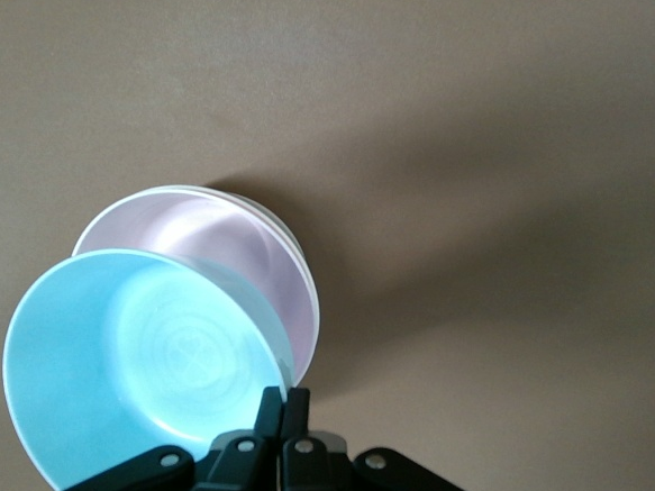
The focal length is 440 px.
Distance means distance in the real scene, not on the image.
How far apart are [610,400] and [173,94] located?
0.29 metres

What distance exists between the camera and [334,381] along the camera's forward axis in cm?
25.8

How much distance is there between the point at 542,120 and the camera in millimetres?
208

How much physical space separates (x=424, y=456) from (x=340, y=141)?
19.8cm

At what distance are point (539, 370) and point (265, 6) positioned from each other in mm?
238

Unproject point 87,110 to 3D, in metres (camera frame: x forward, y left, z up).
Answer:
(0.226, 0.127, 0.071)

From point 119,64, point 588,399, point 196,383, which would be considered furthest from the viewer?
point 588,399

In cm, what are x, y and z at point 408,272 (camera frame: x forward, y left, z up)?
(23.5, -4.3, -1.5)

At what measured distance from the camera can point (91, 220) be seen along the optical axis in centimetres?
24.3

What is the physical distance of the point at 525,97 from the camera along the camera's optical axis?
20.5 cm

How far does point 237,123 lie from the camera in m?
0.22

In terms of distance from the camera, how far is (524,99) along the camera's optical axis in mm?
206

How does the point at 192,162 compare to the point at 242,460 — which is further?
the point at 192,162

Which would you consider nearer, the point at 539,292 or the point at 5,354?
the point at 5,354

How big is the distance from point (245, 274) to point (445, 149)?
12.2cm

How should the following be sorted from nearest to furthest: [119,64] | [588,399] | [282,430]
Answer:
[282,430] < [119,64] < [588,399]

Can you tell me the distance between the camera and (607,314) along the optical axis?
0.759 feet

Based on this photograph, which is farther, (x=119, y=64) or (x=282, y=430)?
(x=119, y=64)

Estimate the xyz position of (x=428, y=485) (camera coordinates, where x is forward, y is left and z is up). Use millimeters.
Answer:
(100, -24, -56)

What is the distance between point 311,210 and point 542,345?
14.7 centimetres

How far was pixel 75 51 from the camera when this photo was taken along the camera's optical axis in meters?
0.22

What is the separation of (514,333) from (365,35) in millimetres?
172

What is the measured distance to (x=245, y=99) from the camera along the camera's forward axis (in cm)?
21.7
